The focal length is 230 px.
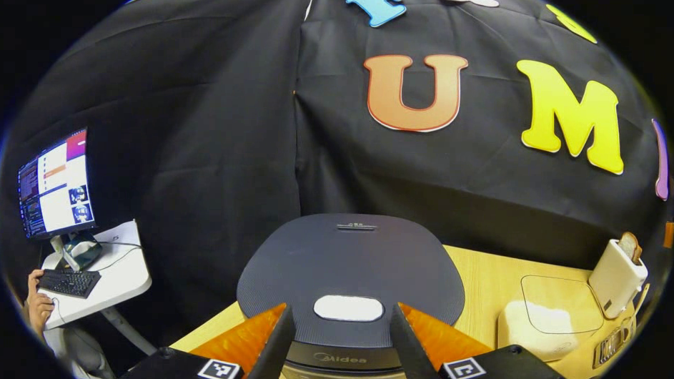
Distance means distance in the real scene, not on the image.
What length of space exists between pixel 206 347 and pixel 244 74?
2.682 feet

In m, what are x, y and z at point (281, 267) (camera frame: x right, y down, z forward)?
(-0.050, 0.076, 0.183)

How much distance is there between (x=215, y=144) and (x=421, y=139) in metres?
0.614

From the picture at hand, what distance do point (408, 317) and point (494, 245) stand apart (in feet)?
1.804

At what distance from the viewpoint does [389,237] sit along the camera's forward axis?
226 mm

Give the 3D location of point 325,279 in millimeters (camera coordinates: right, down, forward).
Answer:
(-10, 81, 168)

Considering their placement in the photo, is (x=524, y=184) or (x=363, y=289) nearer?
(x=363, y=289)

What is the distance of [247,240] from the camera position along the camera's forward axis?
76.1cm

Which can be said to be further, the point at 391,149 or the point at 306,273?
the point at 391,149

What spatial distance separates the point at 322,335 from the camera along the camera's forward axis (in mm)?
115

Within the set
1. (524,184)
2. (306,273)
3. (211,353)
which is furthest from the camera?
(524,184)

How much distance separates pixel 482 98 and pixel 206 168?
824 millimetres

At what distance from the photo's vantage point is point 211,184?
66.6 cm

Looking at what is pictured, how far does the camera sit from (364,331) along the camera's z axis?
0.385ft

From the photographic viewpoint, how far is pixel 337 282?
164mm

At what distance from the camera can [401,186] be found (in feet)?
1.953

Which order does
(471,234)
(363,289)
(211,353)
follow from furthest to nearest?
(471,234) > (363,289) > (211,353)

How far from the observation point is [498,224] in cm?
46.7

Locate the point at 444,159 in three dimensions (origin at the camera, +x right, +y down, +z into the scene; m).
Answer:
(0.267, -0.094, 0.520)

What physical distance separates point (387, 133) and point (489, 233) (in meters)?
0.414

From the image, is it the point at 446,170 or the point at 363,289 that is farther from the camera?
the point at 446,170

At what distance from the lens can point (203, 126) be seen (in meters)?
0.613
